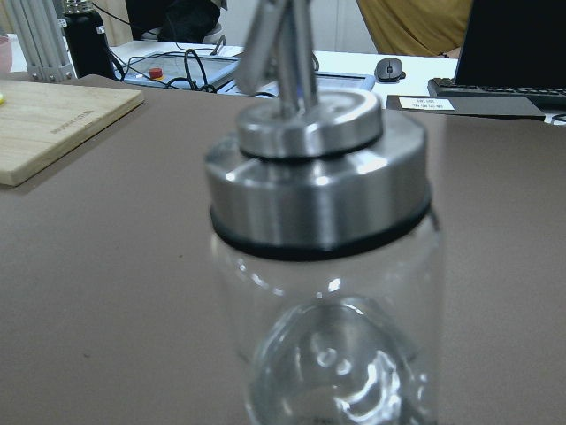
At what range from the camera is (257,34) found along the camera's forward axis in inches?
7.87

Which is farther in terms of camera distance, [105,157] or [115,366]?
[105,157]

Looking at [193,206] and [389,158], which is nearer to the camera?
[389,158]

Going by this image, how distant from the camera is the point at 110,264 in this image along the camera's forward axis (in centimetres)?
30.5

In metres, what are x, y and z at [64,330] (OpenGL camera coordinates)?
(-0.138, -0.075, -0.256)

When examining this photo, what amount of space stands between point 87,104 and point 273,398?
0.470 metres

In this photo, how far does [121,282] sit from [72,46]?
61.7cm

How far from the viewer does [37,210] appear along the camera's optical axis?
0.365 meters

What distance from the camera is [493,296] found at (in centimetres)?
27.4

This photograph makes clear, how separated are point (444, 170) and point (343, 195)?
0.839 feet

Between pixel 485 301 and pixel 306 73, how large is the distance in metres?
0.188

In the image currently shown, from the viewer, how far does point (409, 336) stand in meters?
0.246

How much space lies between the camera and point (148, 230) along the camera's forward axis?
339 mm

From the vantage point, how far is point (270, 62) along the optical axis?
0.207m

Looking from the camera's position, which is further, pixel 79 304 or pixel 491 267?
pixel 491 267

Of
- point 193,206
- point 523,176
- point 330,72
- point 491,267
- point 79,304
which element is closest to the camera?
point 79,304

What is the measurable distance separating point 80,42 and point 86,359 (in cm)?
67.4

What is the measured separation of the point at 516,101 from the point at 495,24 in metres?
0.222

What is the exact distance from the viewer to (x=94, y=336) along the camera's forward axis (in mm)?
252

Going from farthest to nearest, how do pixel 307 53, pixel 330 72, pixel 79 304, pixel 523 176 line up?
pixel 330 72
pixel 523 176
pixel 79 304
pixel 307 53

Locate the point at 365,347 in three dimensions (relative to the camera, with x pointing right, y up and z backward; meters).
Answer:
(0.045, -0.076, -0.227)

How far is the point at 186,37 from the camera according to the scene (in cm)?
144.1

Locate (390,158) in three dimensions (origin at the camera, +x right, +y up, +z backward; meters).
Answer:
(0.061, 0.030, -0.233)
